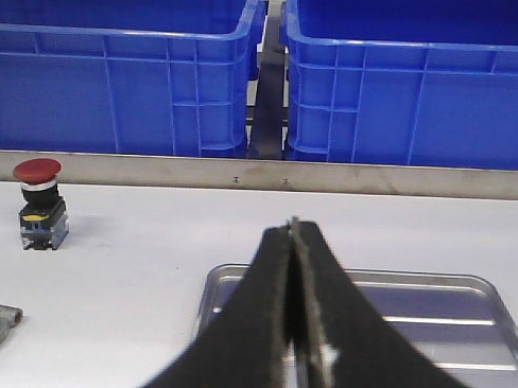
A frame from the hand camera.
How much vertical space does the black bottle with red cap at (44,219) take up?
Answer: about 3.0 inches
